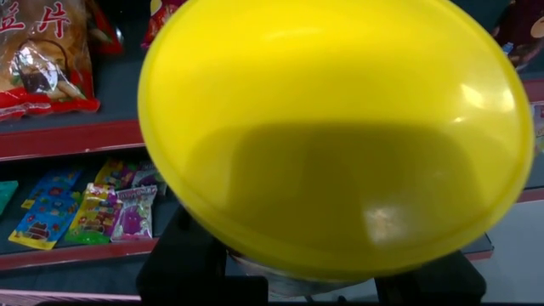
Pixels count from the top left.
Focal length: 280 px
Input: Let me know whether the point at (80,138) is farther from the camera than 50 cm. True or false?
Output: false
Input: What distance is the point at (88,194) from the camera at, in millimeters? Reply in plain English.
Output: Relative to the camera, the point at (88,194) sits at a depth of 743 mm.
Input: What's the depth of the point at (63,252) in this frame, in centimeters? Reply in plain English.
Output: The point at (63,252) appears at a camera distance of 67.3 cm.
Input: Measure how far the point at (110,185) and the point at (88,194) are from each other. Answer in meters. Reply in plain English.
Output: Going straight from the point at (110,185) to the point at (88,194) covers 0.055 m.
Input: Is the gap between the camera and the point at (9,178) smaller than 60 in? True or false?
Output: true
